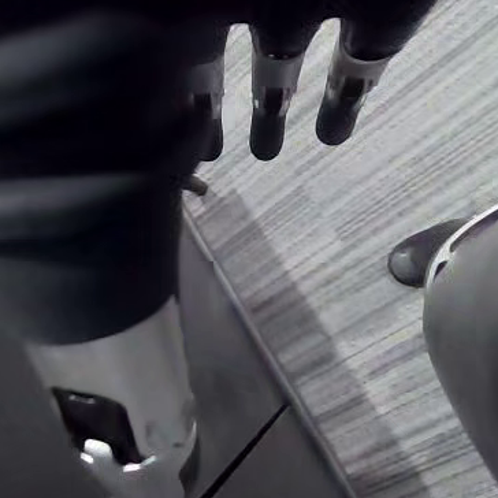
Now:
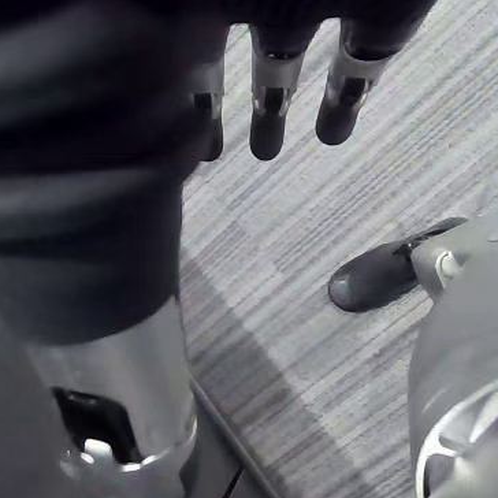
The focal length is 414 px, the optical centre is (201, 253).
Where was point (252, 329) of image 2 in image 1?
[306, 292]
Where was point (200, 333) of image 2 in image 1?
[255, 290]
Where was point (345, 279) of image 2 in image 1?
[406, 253]
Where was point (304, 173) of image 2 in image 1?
[379, 141]
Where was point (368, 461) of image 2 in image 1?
[407, 431]
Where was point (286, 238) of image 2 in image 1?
[351, 207]
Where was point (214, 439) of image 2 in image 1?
[260, 380]
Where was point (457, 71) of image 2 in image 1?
out of view
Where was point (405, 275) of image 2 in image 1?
hidden
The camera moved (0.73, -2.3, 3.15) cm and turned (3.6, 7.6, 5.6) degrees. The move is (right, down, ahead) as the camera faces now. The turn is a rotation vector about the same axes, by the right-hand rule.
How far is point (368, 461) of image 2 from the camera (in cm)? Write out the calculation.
Match in image 1: (407, 431)
Lens distortion: small
With the camera's turn undone = (407, 431) rotated by (-3.6, -7.6, -5.6) degrees = (364, 433)
Parallax in y = 433 - 461 = -28 px
Pixels from centre = 433 - 253 = 180 px
Depth = (focal length * move down - pixels from centre * move ahead) / parallax = (414 * (-2.3) - 180 * 3.15) / (-28) = (-952.2 - 567) / (-28) = -1519.2 / (-28) = 54.3 cm
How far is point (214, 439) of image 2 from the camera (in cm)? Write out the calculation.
Match in image 1: (260, 380)
Lens distortion: small
With the camera's turn undone = (260, 380) rotated by (-3.6, -7.6, -5.6) degrees = (219, 404)
Parallax in y = 404 - 439 = -35 px
Pixels from centre = 404 - 253 = 151 px
Depth = (focal length * move down - pixels from centre * move ahead) / parallax = (414 * (-2.3) - 151 * 3.15) / (-35) = (-952.2 - 475.65) / (-35) = -1427.85 / (-35) = 40.8 cm
